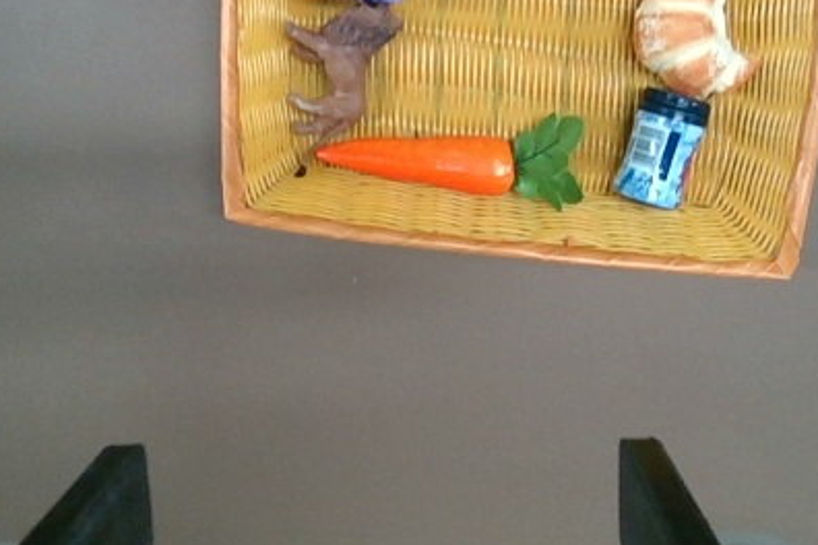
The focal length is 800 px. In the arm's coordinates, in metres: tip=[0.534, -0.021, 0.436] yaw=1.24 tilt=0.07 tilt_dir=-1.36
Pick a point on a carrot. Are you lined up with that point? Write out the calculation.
Carrot: at (469, 164)
Where the gripper would land: (453, 159)
Error right in the image: about 0.013 m
Error up in the image: about -0.003 m
Image right, in the arm's axes = (cos(yaw), sin(yaw)) = (cos(1.24), sin(1.24)) = (0.325, 0.946)
Image up, in the arm's axes = (-sin(yaw), cos(yaw)) = (-0.946, 0.325)
Move = error right * image right + error up * image up = 0.013 * (0.325, 0.946) + (-0.003) * (-0.946, 0.325) = (0.007, 0.011) m
Goal = tip + move = (0.534, -0.021) + (0.007, 0.011) = (0.541, -0.010) m
Distance to move = sqrt(0.007^2 + 0.011^2) = 0.013 m
Lined up (within 0.02 m)? 0.013 < 0.02, so yes
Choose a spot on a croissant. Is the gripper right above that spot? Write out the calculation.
Croissant: at (680, 40)
Where the gripper would land: (453, 159)
Error right in the image: about 0.154 m
Error up in the image: about 0.082 m
Image right, in the arm's axes = (cos(yaw), sin(yaw)) = (cos(1.24), sin(1.24)) = (0.325, 0.946)
Image up, in the arm's axes = (-sin(yaw), cos(yaw)) = (-0.946, 0.325)
Move = error right * image right + error up * image up = 0.154 * (0.325, 0.946) + 0.082 * (-0.946, 0.325) = (-0.028, 0.172) m
Goal = tip + move = (0.534, -0.021) + (-0.028, 0.172) = (0.506, 0.151) m
Distance to move = sqrt((-0.028)^2 + 0.172^2) = 0.174 m
Lined up (within 0.02 m)? 0.174 >= 0.02, so no
